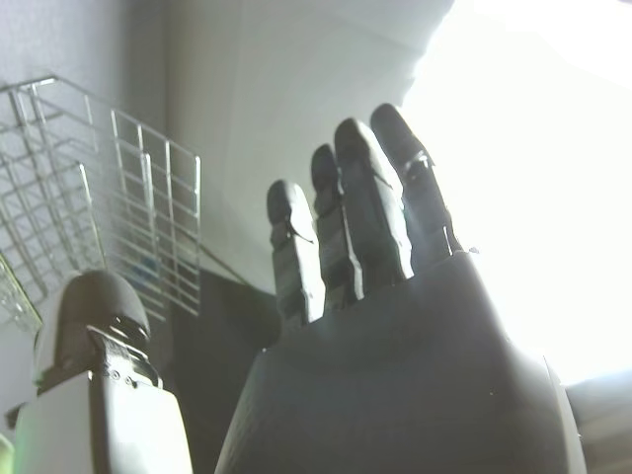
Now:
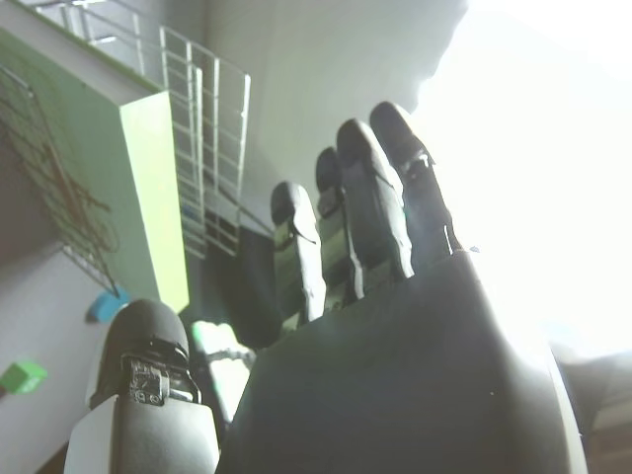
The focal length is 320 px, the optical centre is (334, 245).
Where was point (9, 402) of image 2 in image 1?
out of view
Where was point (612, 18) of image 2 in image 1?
[547, 85]
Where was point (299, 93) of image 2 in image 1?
[261, 150]
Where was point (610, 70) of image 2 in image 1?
[549, 131]
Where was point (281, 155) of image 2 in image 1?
[247, 206]
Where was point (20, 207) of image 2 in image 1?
out of view
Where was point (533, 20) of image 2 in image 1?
[475, 87]
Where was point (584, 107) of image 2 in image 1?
[528, 163]
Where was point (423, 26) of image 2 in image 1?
[374, 92]
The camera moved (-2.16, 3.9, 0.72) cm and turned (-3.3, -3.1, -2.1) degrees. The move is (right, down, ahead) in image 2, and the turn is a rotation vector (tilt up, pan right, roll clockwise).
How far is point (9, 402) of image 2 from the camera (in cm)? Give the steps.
Same point in image 1: out of view, so can't triangulate
Depth ≈ 39.2 cm
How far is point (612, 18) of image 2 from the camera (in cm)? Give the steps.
Same point in image 1: (547, 85)
Lens distortion: too large to triangulate
Depth ≈ 26.4 cm
